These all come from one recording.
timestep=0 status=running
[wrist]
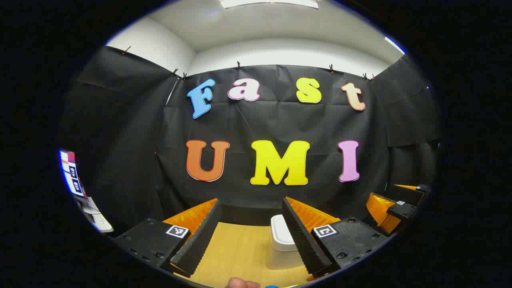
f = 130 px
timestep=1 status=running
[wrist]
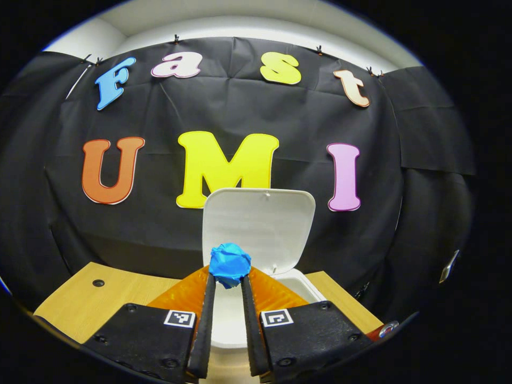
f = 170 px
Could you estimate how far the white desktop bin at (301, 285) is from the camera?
27.9 centimetres
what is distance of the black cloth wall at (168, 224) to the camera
52.9 centimetres
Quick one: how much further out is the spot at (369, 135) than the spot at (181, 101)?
14.2 centimetres
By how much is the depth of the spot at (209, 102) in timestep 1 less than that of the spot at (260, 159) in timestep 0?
15.1 centimetres
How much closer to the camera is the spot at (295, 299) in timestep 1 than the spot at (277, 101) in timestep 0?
63.8 centimetres
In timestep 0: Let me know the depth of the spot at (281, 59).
92.9 centimetres
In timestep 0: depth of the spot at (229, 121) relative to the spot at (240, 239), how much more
26.2 centimetres
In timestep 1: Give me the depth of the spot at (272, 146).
59.2 centimetres
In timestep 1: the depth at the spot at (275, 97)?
57.4 centimetres
